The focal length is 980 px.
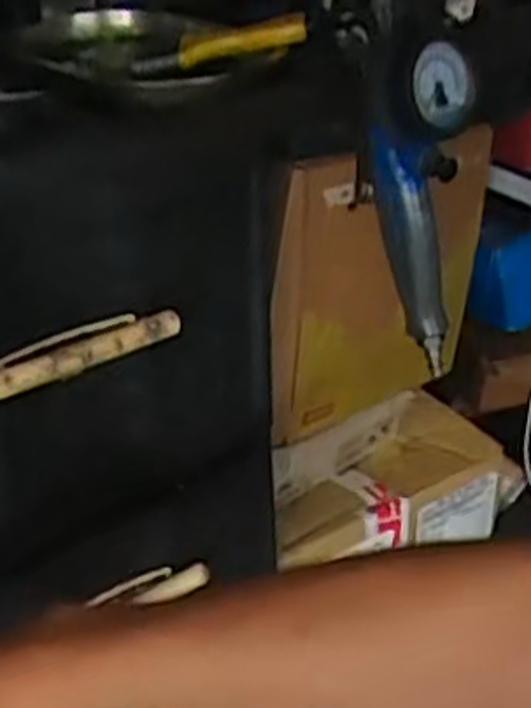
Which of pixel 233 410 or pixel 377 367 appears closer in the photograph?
pixel 233 410

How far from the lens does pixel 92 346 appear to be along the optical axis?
1.914ft

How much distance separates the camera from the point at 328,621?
16.21 inches

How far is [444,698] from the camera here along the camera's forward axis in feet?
1.371

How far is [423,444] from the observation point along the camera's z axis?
98.8 cm

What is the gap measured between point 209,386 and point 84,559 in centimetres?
15.1

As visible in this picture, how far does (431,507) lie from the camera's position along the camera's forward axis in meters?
0.944

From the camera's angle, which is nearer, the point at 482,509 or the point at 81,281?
the point at 81,281

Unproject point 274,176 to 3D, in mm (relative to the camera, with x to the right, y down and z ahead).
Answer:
(6, -129, 738)

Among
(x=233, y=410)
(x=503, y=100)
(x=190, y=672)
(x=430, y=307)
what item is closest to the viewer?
(x=190, y=672)

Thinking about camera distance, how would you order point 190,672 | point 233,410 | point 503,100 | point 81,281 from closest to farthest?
point 190,672 < point 81,281 < point 233,410 < point 503,100

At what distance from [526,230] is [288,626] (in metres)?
0.728

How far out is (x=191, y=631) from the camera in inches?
16.35

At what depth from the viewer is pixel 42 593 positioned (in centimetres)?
65.2

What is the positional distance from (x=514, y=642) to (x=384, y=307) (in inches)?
20.48

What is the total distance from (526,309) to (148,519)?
0.581 meters

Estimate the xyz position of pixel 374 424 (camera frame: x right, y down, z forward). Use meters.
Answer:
(0.106, 0.070, 0.963)

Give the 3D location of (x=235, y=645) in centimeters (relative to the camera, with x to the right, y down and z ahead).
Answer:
(-1.3, 12.6, 41.4)

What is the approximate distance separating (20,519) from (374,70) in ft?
1.325

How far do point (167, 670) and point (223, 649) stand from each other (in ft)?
0.085

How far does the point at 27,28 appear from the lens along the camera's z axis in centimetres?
76.9

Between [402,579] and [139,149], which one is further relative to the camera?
[139,149]

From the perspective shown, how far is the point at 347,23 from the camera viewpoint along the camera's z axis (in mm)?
688
